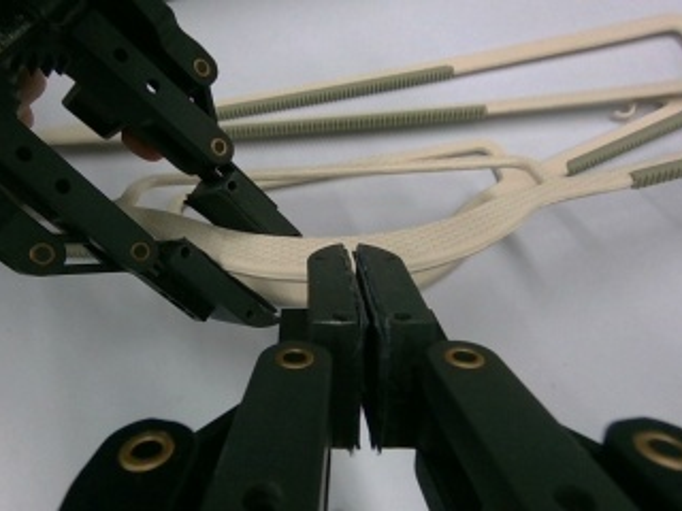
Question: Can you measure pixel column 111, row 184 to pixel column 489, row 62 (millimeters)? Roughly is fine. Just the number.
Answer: 201

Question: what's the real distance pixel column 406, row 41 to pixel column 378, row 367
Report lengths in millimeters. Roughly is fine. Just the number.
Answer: 232

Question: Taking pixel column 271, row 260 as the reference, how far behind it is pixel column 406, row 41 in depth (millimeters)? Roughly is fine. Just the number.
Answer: 138

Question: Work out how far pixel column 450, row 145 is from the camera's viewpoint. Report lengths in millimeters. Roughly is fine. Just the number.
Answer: 219

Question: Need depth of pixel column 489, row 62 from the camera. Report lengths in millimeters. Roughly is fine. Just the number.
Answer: 248

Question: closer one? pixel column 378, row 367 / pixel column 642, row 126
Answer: pixel column 378, row 367

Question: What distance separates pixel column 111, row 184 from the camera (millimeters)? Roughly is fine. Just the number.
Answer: 211

